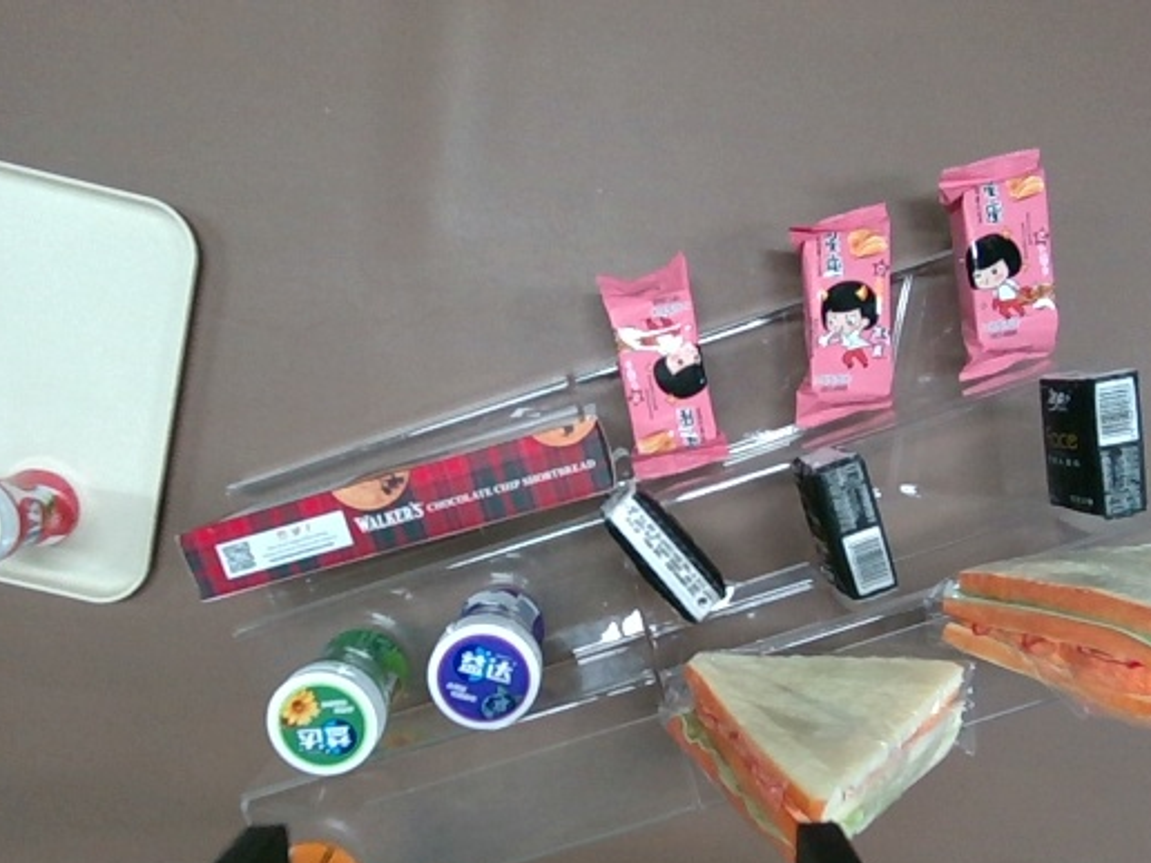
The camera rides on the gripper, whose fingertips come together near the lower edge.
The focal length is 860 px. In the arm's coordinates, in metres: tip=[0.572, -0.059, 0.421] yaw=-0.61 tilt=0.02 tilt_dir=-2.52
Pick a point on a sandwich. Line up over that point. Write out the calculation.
Sandwich: at (828, 737)
Spot straight below the gripper: (598, 524)
Gap right in the picture ≈ 0.102 m
Gap up in the picture ≈ -0.067 m
Picture right, in the arm's axes = (cos(yaw), sin(yaw)) = (cos(-0.61), sin(-0.61)) = (0.820, -0.573)
Picture up, in the arm's axes = (-sin(yaw), cos(yaw)) = (0.573, 0.820)
Move = gap right · picture right + gap up · picture up = 0.102 · (0.820, -0.573) + (-0.067) · (0.573, 0.820) = (0.045, -0.113) m
Goal = tip + move = (0.572, -0.059) + (0.045, -0.113) = (0.617, -0.172) m
Distance to move = √(0.045² + (-0.113)²) = 0.122 m
Lined up before the move (within 0.02 m)? 0.122 ≥ 0.02, so no
